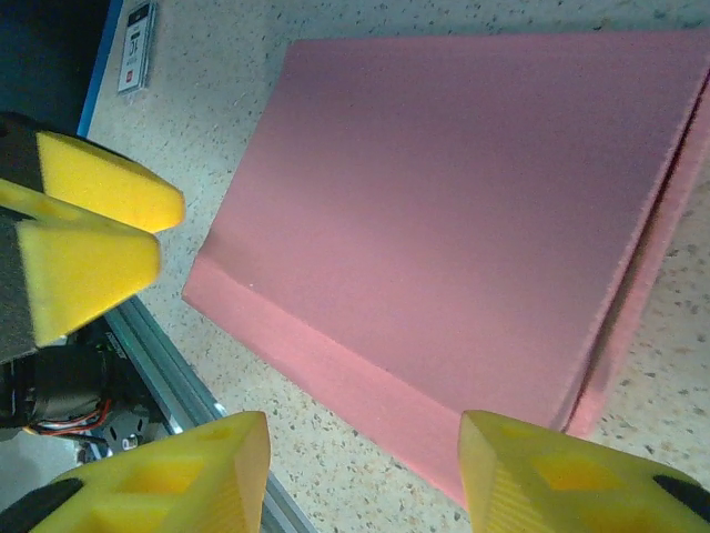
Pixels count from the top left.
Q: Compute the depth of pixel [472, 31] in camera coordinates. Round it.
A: 20 centimeters
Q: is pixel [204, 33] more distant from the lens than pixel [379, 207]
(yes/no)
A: yes
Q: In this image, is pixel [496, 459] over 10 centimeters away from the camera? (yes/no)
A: no
